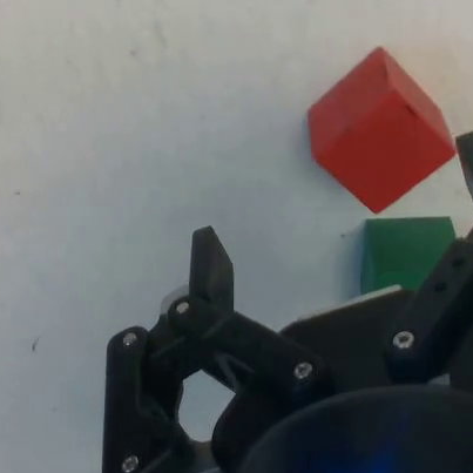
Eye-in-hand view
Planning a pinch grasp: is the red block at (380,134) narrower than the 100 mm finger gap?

yes

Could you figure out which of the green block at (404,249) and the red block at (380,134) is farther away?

The more distant is the green block.

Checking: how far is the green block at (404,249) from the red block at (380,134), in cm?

They're about 8.9 cm apart.

